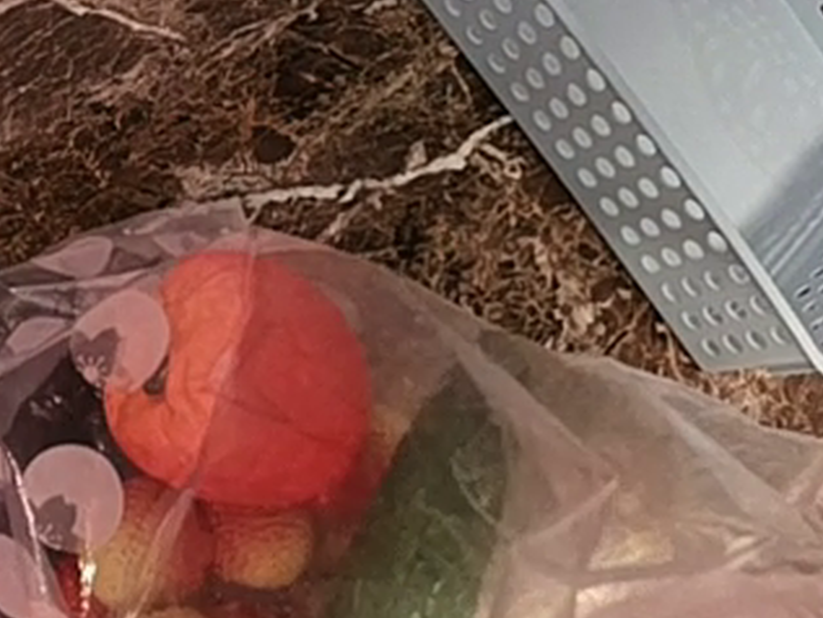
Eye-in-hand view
- Which way must the camera pan, right or left, for the red tomato at 245,372 to leave the frame without ever passing the middle?
- right
- Ignoring the half of the frame that the red tomato at 245,372 is missing from, which half remains to look at, right or left?
- left
